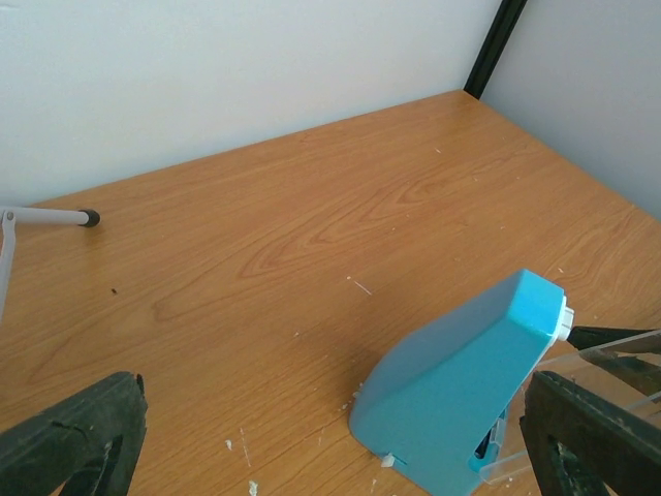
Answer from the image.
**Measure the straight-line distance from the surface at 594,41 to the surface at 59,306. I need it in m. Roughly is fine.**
0.82

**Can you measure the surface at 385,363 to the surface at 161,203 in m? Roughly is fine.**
0.32

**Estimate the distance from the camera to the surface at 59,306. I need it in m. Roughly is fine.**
0.37

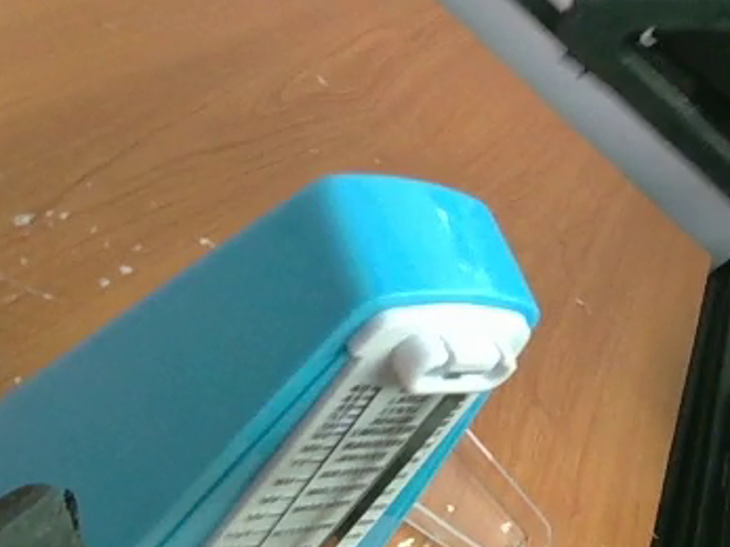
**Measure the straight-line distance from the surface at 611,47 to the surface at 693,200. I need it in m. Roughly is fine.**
0.60

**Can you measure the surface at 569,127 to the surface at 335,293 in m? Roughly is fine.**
0.64

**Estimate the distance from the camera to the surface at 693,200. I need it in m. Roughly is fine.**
0.74

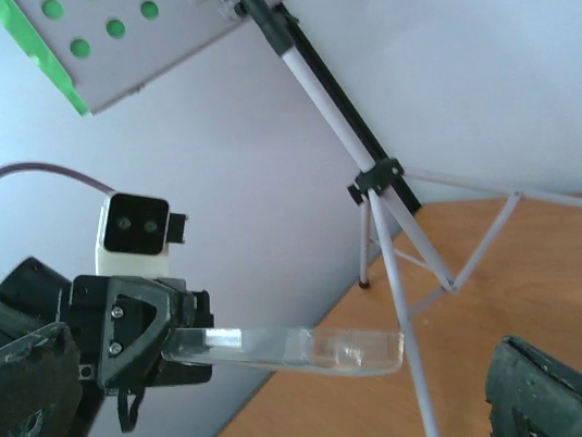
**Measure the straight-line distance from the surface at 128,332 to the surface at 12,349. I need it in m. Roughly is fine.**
0.19

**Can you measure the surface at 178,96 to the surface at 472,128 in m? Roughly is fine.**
0.52

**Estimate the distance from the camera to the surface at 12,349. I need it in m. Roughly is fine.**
0.08

